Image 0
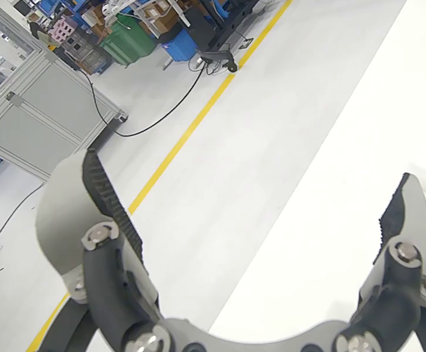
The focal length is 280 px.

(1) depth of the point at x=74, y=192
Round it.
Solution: Maybe 0.1 meters.
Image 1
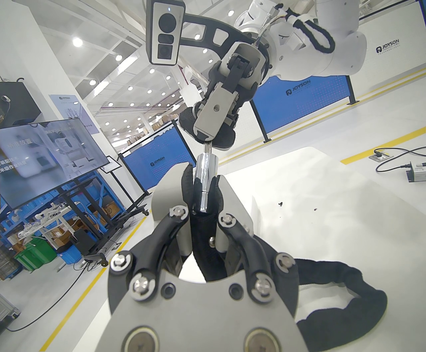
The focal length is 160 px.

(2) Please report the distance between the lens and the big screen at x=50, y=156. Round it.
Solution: Roughly 1.9 meters.
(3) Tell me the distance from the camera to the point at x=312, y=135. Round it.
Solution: It's roughly 2.1 meters from the lens.
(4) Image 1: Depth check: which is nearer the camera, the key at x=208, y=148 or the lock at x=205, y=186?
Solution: Closer: the lock
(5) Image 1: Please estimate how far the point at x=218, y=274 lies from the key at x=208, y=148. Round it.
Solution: The distance is about 0.1 meters.
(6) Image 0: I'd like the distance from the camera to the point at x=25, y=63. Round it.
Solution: I'd say 2.5 meters.
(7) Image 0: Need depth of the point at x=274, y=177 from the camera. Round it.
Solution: Estimated at 1.3 meters.
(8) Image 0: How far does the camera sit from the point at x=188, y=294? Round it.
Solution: Roughly 1.2 meters.
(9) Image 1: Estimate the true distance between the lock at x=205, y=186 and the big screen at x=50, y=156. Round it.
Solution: I get 2.6 meters.
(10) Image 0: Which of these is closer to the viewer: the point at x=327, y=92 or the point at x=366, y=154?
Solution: Should be the point at x=366, y=154.
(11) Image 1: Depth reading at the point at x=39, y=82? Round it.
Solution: 2.3 meters, roughly.
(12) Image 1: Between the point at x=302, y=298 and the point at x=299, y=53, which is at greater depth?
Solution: The point at x=299, y=53, by depth.
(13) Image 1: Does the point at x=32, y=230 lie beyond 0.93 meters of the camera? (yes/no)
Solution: Yes.
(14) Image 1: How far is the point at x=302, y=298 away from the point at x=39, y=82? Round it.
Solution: Around 3.9 meters, point to point.
